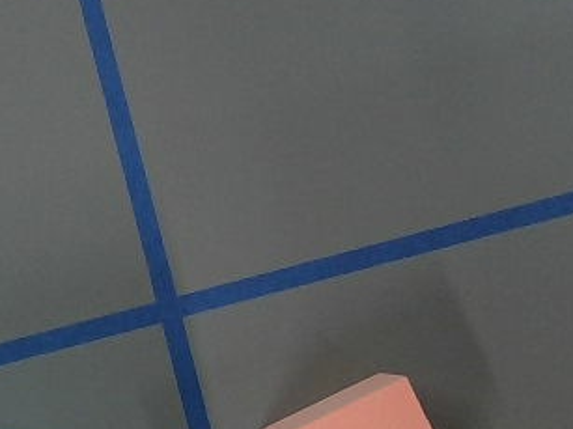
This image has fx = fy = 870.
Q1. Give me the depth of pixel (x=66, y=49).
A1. 0.414 m

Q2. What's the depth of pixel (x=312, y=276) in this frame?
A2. 0.409 m

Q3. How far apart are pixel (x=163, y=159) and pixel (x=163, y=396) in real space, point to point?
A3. 0.112 m

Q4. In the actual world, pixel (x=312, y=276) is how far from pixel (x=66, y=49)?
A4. 0.161 m

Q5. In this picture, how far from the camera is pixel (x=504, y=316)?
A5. 0.414 m

